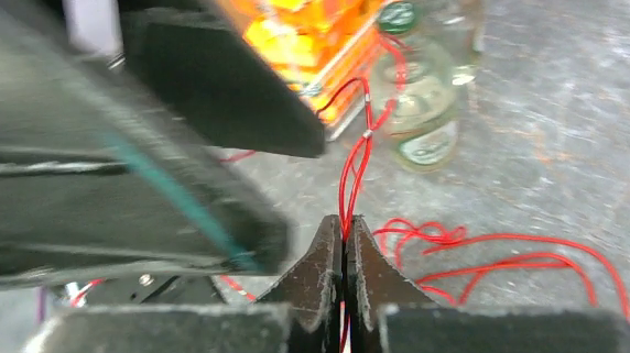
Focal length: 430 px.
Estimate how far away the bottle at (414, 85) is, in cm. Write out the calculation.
Actual size ≈ 5.8 cm
Endpoints: (370, 89), (451, 83)
Apparent size = sqrt((451 - 370)^2 + (89 - 83)^2) = 81 px
Distance from the camera = focal length * actual size / apparent size = 430 * 5.8 / 81 = 30.8 cm
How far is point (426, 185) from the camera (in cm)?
38.9
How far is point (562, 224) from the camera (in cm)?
34.4
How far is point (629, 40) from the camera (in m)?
0.402
